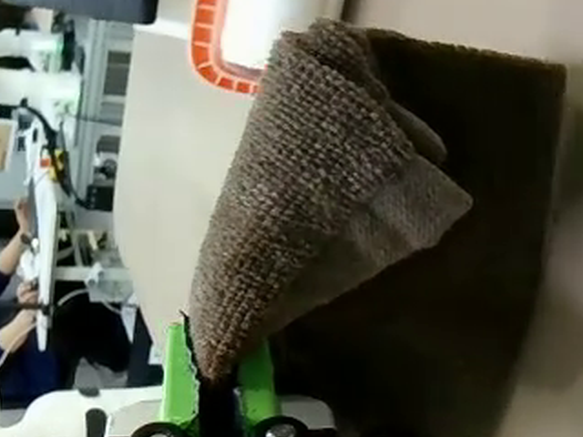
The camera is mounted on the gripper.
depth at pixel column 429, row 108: 6 inches
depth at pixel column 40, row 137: 97 inches
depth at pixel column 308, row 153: 5 inches
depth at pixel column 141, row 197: 27 inches
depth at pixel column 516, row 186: 7 inches
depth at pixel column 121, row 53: 80 inches
